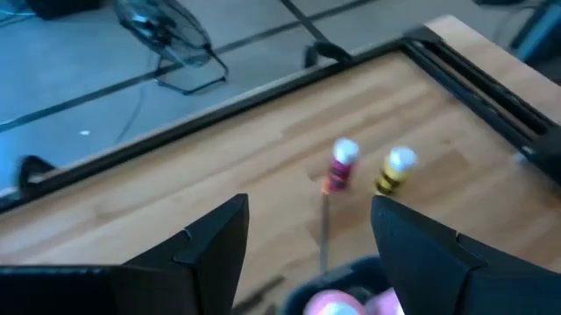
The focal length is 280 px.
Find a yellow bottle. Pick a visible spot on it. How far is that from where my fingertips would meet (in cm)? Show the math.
Where the fingertips would meet: pixel (308, 209), depth ≈ 11.0 cm
Yellow bottle: pixel (400, 162), depth ≈ 35.5 cm
Ahead = object depth - fingertip depth = 35.5 - 11.0 = 24.5 cm
Right of the fingertips ≈ 13.8 cm
Down from the fingertips ≈ -1.6 cm
Distance = √(ahead² + right² + down²) = √(24.5² + 13.8² + (-1.6)²) = 28.2 cm
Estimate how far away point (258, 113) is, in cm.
52.9
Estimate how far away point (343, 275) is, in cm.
31.8
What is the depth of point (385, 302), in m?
0.24
